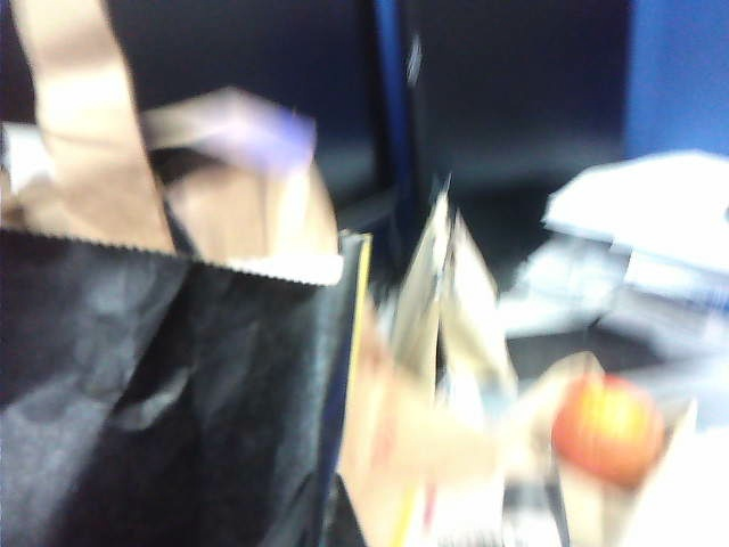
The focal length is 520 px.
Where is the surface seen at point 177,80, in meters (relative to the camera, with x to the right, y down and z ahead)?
(-0.153, -0.151, 0.404)

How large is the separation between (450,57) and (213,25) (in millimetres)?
268

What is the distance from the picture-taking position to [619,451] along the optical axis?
0.352m

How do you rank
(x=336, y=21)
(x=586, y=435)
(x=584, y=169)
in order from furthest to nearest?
(x=584, y=169), (x=336, y=21), (x=586, y=435)

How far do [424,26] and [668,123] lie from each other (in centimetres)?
40.6

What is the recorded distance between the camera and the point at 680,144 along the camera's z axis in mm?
729

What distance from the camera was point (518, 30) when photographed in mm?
598

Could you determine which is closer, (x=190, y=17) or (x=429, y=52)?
(x=190, y=17)

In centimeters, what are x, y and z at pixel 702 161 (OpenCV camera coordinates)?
(43.6, -15.1, 69.0)

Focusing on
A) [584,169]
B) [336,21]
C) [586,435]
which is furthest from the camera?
[584,169]

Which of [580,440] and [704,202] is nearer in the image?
[580,440]

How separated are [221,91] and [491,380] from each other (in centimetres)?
34.5

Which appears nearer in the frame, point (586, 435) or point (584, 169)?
point (586, 435)

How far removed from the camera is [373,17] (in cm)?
55.6

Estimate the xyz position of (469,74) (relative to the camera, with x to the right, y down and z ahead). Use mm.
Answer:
(109, -228, 591)

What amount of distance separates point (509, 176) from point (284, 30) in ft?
1.100

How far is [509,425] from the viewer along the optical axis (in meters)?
0.414

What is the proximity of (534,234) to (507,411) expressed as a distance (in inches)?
13.22

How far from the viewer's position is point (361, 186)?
598 mm

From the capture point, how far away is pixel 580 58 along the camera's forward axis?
0.648 metres

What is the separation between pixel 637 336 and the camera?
546 mm

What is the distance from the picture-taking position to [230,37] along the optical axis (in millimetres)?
433

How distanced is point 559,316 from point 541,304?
0.105 feet
